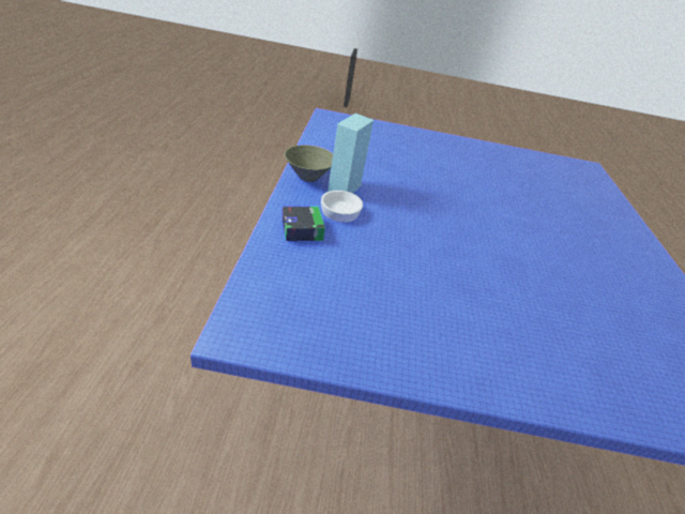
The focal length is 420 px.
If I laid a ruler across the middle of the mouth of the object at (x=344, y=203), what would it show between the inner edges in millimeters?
79

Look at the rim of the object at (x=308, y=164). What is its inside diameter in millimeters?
113

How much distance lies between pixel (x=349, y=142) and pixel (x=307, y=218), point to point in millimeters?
184

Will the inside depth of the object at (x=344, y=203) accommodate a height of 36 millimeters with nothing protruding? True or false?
false

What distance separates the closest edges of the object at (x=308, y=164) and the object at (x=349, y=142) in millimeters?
10

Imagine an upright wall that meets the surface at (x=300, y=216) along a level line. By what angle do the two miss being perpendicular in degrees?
0

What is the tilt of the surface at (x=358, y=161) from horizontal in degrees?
90

